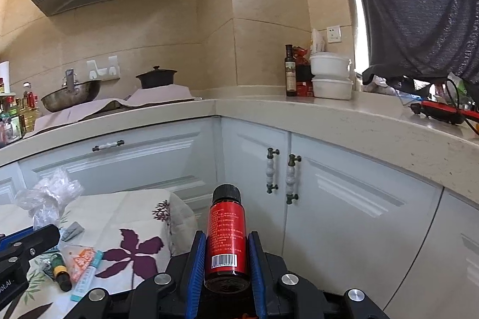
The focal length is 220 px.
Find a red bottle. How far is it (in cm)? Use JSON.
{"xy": [225, 255], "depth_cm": 10.5}
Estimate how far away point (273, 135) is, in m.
0.518
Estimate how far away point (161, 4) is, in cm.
94.2
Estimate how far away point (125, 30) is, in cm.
93.1
